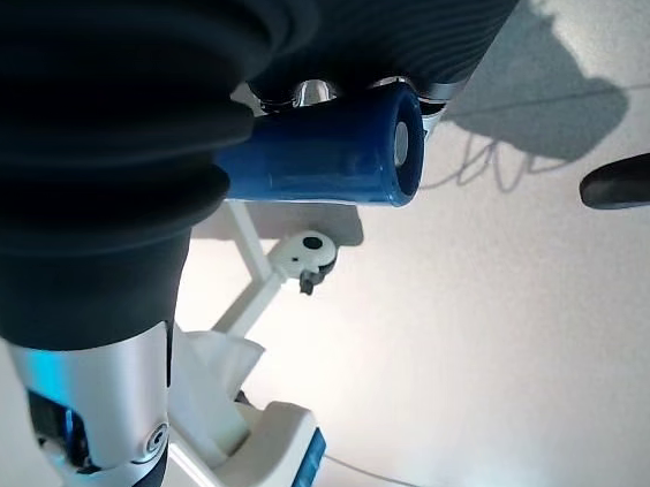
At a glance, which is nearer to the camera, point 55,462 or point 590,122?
point 55,462

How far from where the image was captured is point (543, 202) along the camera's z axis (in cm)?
56.5

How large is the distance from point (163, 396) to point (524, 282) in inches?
25.41

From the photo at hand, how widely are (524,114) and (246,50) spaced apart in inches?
21.09

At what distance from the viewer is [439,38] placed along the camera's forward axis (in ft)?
0.318

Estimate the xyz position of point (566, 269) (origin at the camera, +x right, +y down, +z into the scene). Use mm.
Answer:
(387, 45, 612)

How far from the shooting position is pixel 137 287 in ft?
0.265

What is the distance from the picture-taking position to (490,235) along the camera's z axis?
61.4 cm

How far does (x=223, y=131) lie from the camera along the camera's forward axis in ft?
0.233

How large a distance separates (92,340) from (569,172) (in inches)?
23.86

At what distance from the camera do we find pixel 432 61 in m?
0.104

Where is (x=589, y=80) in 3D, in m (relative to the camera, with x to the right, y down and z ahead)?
(0.314, -0.193, 0.471)

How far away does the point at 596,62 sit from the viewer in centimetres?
45.9

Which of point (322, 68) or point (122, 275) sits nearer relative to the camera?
point (122, 275)

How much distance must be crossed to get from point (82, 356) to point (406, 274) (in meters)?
0.647

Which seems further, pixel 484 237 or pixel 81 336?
pixel 484 237

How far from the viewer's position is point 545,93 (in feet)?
1.605
